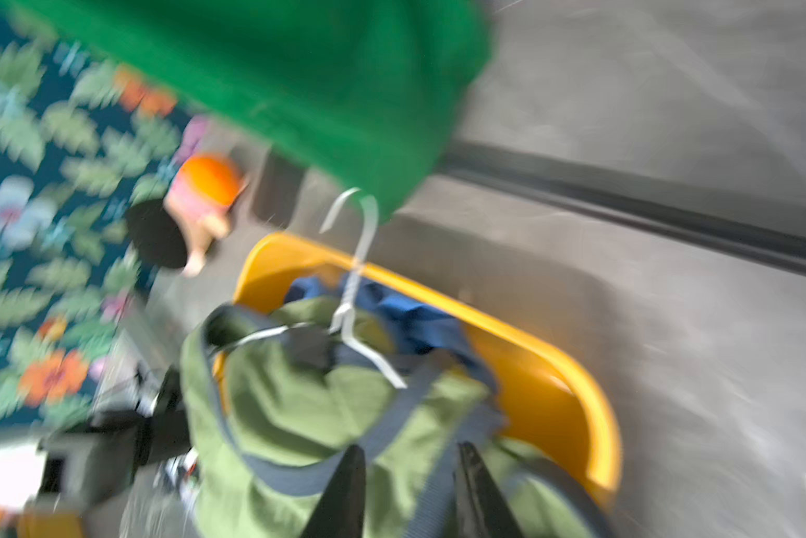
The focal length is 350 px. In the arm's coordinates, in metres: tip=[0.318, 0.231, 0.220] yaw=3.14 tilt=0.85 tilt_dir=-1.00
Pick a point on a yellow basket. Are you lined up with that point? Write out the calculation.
Yellow basket: pixel (552, 400)
Spot straight below the gripper: (402, 463)
Gap right in the image ~ 0.006 m
Gap up in the image ~ -0.005 m (as if seen from straight overhead; perspective puts the point's pixel above the landing spot)
Image right, in the arm's axes = (cos(yaw), sin(yaw)) = (cos(3.14), sin(3.14)) = (-1.000, 0.002)
Image up, in the arm's axes = (-sin(yaw), cos(yaw)) = (-0.002, -1.000)
Move = gap right * image right + gap up * image up = 0.006 * (-1.000, 0.002) + (-0.005) * (-0.002, -1.000) = (-0.006, 0.005) m
Goal = tip + move = (0.318, 0.231) + (-0.006, 0.005) = (0.312, 0.236) m
Length of the move = sqrt((-0.006)**2 + 0.005**2) = 0.008 m
Lined up (within 0.02 m)? 0.008 < 0.02, so yes
